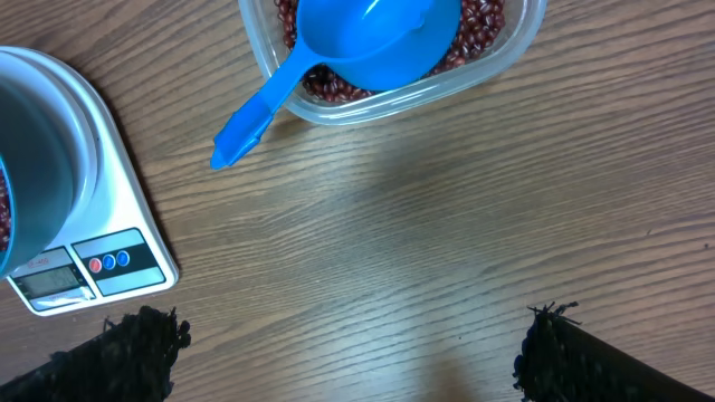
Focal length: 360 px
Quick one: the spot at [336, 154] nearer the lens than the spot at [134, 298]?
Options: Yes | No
Yes
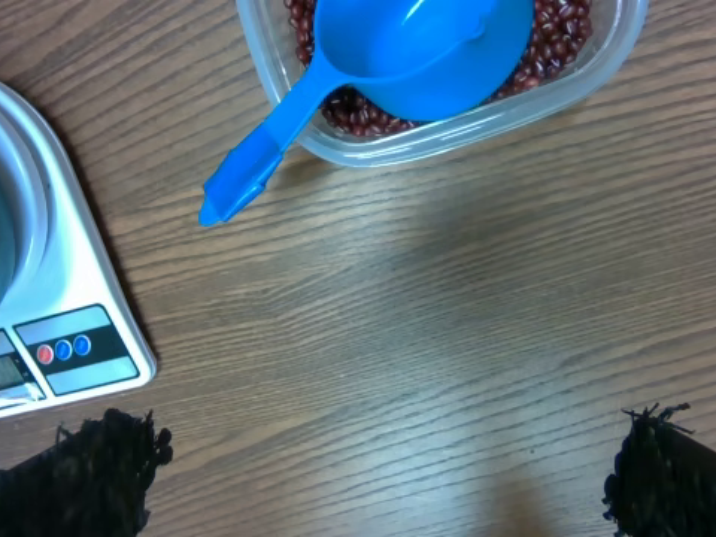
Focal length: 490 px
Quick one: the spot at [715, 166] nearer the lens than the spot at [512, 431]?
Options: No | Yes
Yes
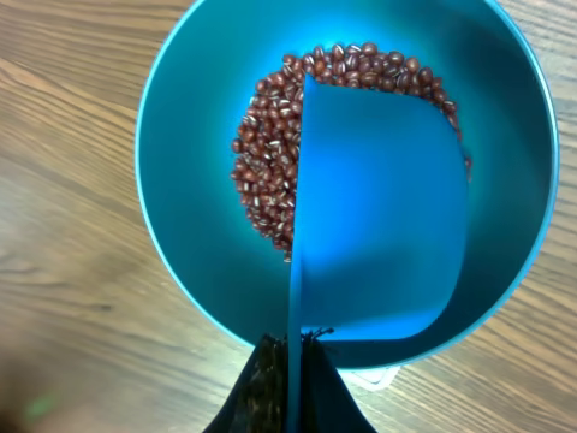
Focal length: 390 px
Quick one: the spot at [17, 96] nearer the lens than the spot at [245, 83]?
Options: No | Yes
No
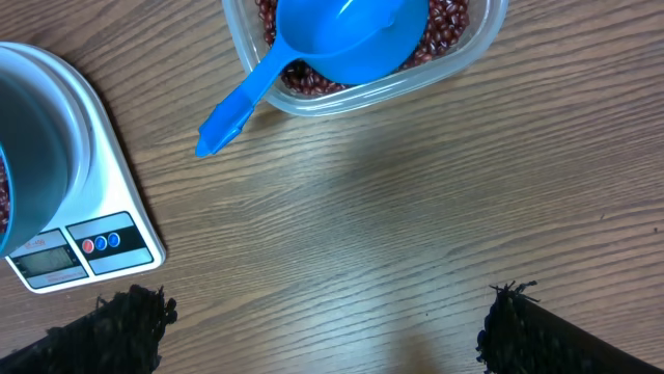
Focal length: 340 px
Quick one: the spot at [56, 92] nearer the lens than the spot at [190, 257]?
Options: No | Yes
Yes
